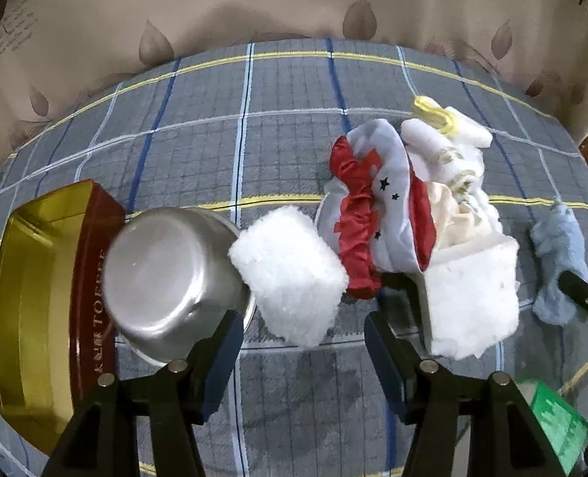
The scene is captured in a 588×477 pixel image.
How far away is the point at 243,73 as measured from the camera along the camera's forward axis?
0.881 ft

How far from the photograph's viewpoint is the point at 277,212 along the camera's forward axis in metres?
0.142

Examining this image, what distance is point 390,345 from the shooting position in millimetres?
84

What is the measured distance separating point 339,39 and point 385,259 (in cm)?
32.5

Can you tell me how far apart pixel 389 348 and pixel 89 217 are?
0.211 m

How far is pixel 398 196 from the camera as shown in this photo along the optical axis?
0.423ft

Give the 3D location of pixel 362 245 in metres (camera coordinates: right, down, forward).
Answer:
(0.038, 0.004, 0.141)

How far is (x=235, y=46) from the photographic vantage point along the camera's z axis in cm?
27.7

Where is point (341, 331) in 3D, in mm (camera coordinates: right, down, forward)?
(32, 62, 163)

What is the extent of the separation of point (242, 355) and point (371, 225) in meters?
0.118

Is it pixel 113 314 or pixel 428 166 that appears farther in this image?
pixel 428 166

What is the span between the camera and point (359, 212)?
0.149m

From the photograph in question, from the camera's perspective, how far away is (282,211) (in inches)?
5.63

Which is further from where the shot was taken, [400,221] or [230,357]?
[400,221]

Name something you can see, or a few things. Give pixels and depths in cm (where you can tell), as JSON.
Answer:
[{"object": "white fluffy cloth", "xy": [291, 279], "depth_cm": 13.1}, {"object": "gold tin", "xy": [33, 313]}]

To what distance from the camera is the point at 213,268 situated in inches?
5.82

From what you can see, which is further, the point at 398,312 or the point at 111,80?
the point at 111,80

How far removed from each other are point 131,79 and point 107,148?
0.143 m
